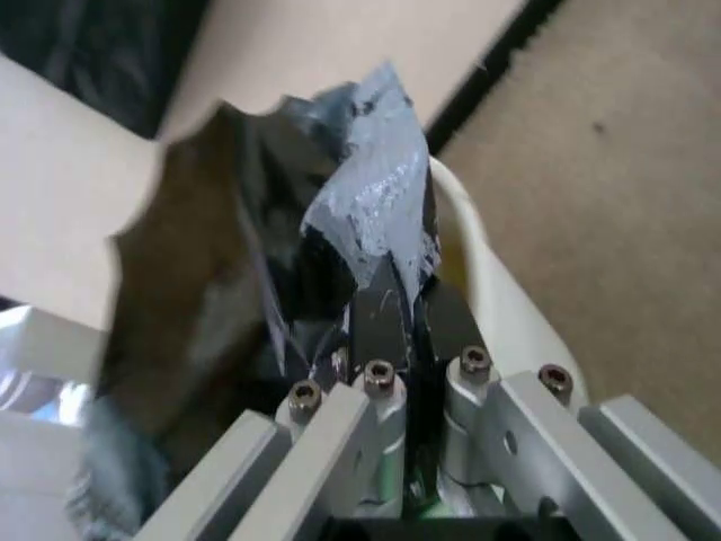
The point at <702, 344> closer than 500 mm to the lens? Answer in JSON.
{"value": true}
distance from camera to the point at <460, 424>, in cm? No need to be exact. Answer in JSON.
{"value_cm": 9}
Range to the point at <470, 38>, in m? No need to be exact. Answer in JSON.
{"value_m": 0.56}
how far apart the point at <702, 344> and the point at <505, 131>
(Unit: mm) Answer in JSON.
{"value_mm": 321}
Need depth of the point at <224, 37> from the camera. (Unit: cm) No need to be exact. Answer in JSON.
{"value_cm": 49}
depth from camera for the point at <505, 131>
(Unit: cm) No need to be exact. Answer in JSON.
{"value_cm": 56}
